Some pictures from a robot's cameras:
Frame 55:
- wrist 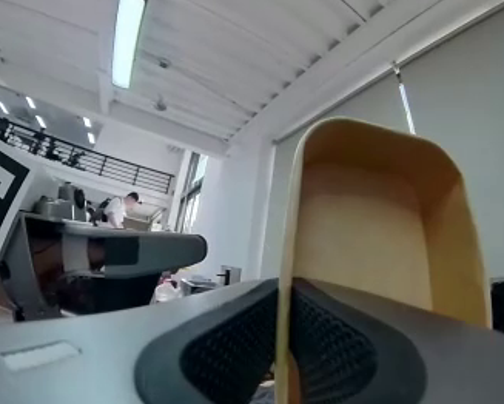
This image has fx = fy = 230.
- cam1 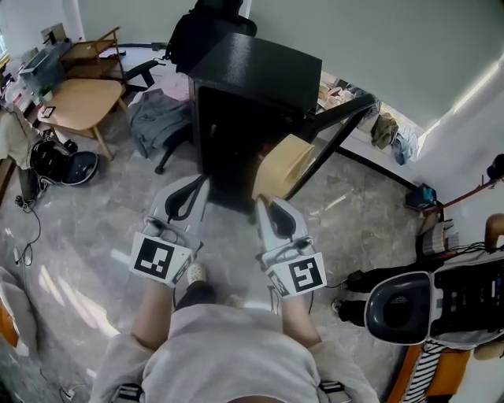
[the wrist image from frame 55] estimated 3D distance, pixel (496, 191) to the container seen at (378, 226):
1.36 meters
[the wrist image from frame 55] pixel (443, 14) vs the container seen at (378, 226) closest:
the container seen at (378, 226)
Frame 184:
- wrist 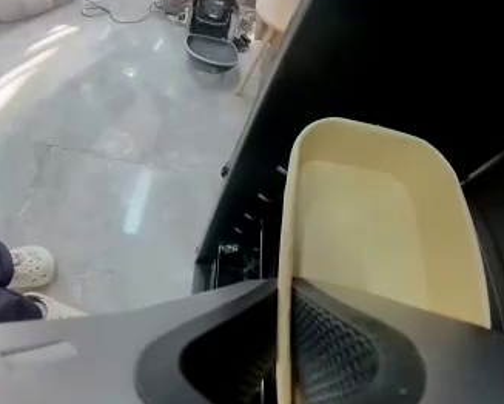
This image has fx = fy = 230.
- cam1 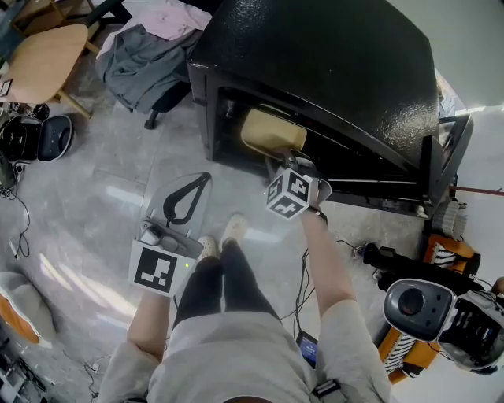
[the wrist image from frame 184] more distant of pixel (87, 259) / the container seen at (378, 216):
pixel (87, 259)
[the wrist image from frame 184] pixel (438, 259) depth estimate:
0.13 meters
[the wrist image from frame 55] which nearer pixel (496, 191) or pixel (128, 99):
pixel (496, 191)
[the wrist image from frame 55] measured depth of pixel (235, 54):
2.11 meters
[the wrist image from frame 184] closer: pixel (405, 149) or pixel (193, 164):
pixel (405, 149)
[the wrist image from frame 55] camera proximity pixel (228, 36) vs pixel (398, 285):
pixel (398, 285)
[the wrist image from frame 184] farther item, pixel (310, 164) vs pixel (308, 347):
pixel (310, 164)
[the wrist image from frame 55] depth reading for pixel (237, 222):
3.06 meters
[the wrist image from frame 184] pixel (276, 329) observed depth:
0.11 meters
